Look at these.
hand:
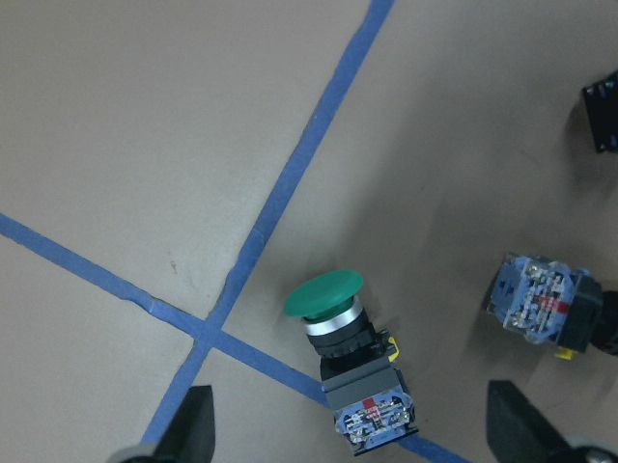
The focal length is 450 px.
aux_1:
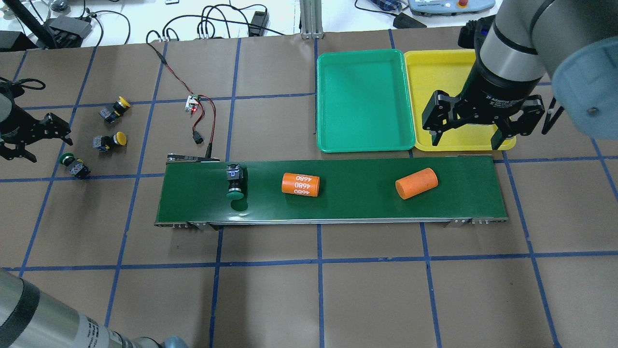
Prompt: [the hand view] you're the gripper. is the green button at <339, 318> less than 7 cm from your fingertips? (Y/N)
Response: Y.

